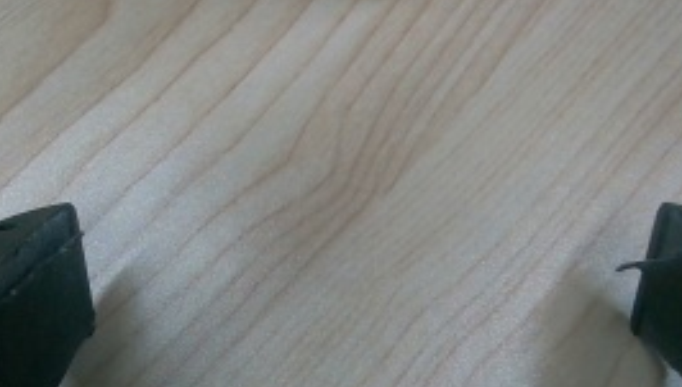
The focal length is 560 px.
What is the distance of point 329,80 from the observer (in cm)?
12.2

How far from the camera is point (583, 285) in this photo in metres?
0.103

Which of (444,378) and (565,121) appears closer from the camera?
(444,378)

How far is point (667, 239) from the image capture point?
0.267ft

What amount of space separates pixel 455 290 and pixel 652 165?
1.96 inches

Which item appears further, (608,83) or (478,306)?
(608,83)

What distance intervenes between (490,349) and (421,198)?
3.1cm

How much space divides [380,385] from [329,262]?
2.4 centimetres

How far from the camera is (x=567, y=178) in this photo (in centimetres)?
11.3

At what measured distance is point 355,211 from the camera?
0.355ft

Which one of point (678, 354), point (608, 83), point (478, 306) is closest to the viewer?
point (678, 354)

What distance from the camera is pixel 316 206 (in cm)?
10.8

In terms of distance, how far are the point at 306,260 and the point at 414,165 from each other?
29 mm

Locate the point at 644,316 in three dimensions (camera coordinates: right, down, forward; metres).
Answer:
(0.049, 0.020, 0.089)

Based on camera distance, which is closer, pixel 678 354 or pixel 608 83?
pixel 678 354

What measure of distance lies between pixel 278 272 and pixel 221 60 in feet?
0.167

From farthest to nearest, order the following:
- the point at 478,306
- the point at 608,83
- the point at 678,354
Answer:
the point at 608,83 > the point at 478,306 > the point at 678,354

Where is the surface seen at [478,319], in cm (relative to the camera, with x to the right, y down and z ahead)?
(2.4, 2.3, 9.9)

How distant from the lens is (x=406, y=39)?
5.02 inches

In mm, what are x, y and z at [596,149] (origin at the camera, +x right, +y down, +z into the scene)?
(52, -9, 116)

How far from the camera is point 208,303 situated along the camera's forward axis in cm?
9.9

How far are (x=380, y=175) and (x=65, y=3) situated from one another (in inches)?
3.32

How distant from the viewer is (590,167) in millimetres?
114
